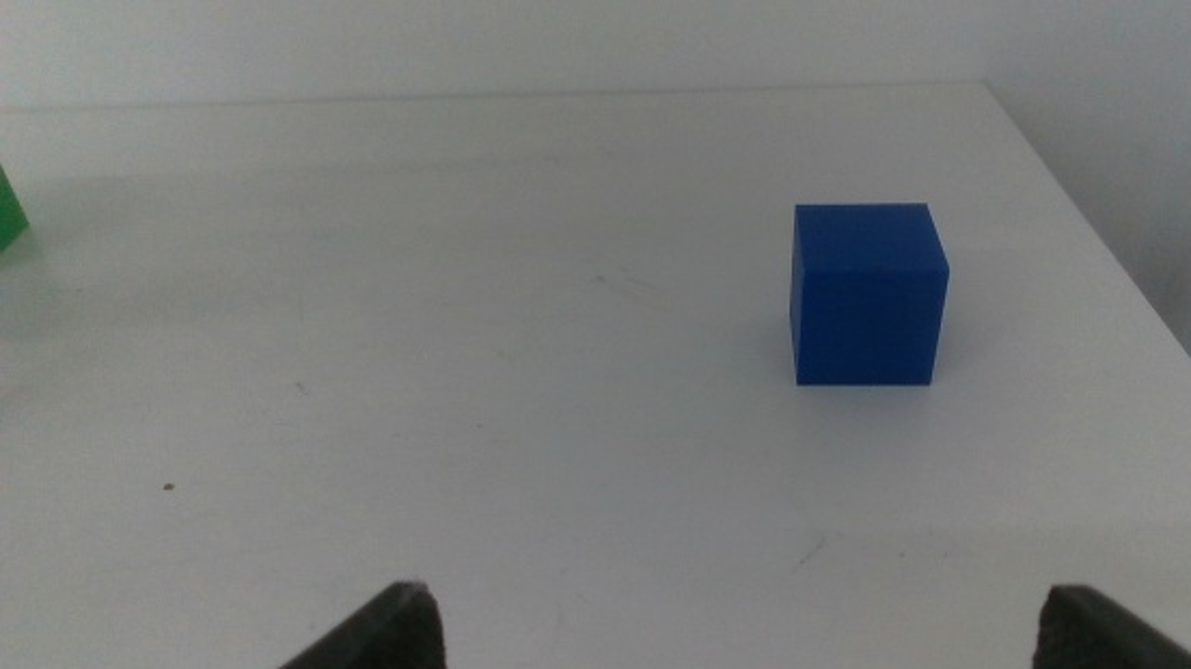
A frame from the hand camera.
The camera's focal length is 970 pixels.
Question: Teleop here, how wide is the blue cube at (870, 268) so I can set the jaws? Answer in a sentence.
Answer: In reality, the blue cube at (870, 268) is 5.3 centimeters wide.

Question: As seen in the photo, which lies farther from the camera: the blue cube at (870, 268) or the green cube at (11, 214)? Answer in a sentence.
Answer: Out of the blue cube at (870, 268) and the green cube at (11, 214), the one further from the camera is the green cube.

